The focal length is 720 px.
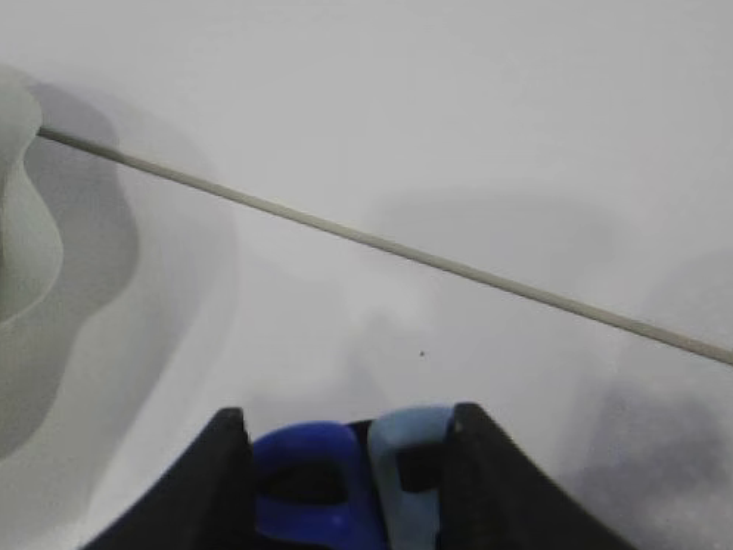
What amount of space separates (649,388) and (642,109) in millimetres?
128

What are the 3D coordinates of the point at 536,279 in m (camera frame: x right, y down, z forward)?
(0.064, 0.002, 0.275)

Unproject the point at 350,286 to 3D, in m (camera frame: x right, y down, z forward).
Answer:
(-0.006, 0.005, 0.280)

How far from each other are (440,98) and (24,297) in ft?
0.626

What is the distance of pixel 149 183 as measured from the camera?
31.4 centimetres

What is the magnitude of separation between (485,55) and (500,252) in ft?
0.345

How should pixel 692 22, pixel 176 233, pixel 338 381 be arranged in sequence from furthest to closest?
pixel 692 22 → pixel 176 233 → pixel 338 381

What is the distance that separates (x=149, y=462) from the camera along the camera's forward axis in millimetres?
252

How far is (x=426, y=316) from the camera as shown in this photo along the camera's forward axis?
271 millimetres

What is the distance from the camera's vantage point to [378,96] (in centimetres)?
32.7

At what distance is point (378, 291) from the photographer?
278 millimetres

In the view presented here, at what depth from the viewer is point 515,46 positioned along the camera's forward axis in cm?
33.5

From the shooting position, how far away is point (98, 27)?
363mm

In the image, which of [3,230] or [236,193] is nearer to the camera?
[3,230]

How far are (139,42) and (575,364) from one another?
0.256m

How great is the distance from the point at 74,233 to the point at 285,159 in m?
0.094

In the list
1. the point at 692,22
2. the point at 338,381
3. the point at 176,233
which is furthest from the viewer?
the point at 692,22

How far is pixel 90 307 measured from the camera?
0.286m

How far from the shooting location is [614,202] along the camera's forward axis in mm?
291

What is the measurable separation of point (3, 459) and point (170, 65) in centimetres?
19.2

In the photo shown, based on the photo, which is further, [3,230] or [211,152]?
[211,152]

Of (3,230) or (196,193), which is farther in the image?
(196,193)

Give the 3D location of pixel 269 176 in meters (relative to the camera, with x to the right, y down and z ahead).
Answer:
(-0.042, -0.043, 0.311)
